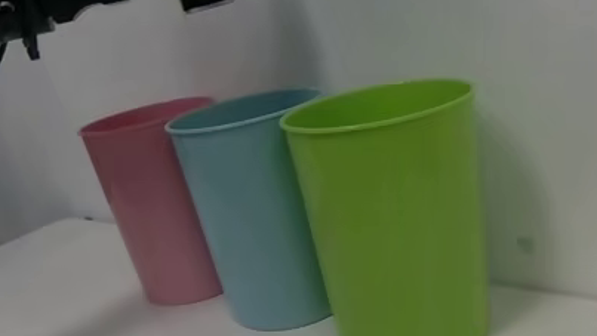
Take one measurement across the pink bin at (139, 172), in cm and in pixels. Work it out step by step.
True span ≈ 24.9 cm
Edges: (146, 106), (155, 302)
Apparent span = √((155 - 146)² + (302 - 106)²) = 196 px
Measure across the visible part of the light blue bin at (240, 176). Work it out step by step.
True span ≈ 25.1 cm
Edges: (241, 98), (254, 327)
Apparent span = √((254 - 241)² + (327 - 98)²) = 229 px
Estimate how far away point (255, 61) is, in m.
0.691
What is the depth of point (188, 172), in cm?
55.6
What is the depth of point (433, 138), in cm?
42.3
